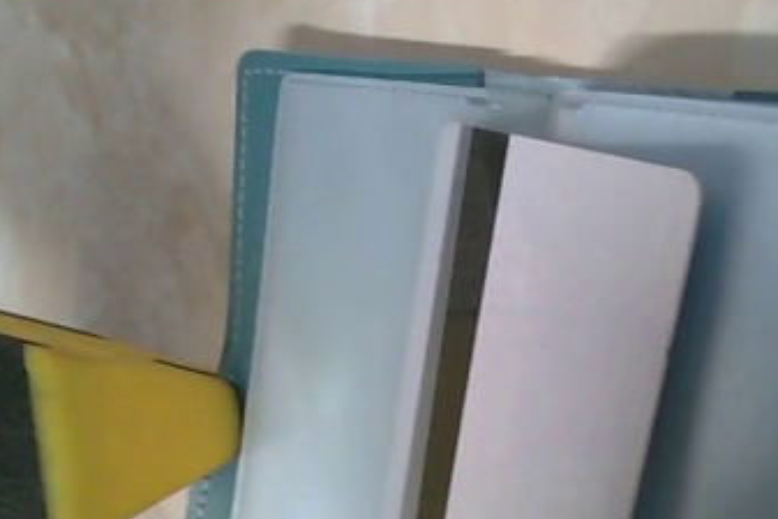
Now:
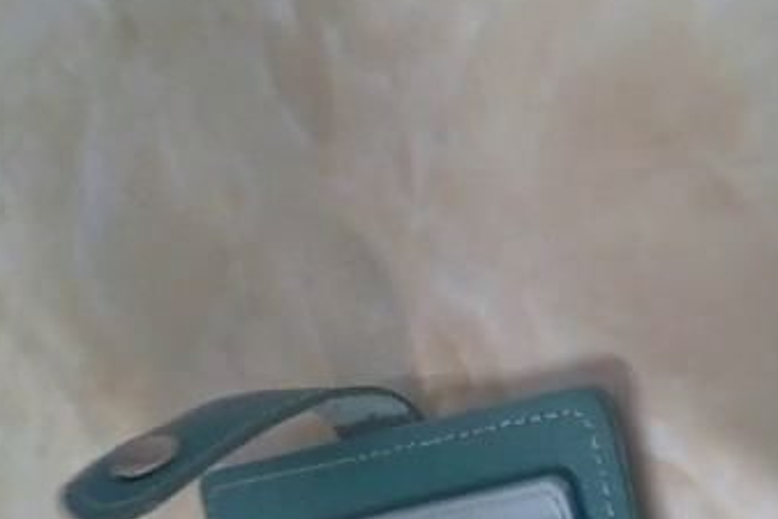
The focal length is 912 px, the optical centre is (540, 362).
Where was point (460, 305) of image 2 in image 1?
[176, 172]
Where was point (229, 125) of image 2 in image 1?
[53, 150]
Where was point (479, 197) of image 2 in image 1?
[170, 93]
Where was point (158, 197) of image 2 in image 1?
[27, 231]
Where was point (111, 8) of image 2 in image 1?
out of view
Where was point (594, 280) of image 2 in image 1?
[229, 99]
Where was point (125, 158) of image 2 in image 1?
[8, 218]
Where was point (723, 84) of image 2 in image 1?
out of view
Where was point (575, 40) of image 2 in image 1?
out of view
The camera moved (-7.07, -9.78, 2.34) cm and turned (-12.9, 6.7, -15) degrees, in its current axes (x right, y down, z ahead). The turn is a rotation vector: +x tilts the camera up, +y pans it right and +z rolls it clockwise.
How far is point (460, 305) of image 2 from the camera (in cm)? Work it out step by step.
Match in image 1: (176, 172)
Lens distortion: small
With the camera's turn undone = (176, 172) rotated by (12.9, -6.7, 15) degrees = (107, -193)
Parallax in y = -193 - 305 = -498 px
Pixels from centre = -193 - 362 = -555 px
Depth = (focal length × move down - pixels from centre × move ahead) / parallax = (912 × (-9.78) - (-555) × 2.34) / (-498) = (-8919.36 - (-1298.7)) / (-498) = -7620.66 / (-498) = 15.3 cm
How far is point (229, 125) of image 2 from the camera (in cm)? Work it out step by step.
Match in image 1: (53, 150)
Lens distortion: small
With the camera's turn undone = (53, 150) rotated by (12.9, -6.7, 15) degrees = (-38, -269)
Parallax in y = -269 - 125 = -394 px
Pixels from centre = -269 - 362 = -631 px
Depth = (focal length × move down - pixels from centre × move ahead) / parallax = (912 × (-9.78) - (-631) × 2.34) / (-394) = (-8919.36 - (-1476.54)) / (-394) = -7442.82 / (-394) = 18.9 cm
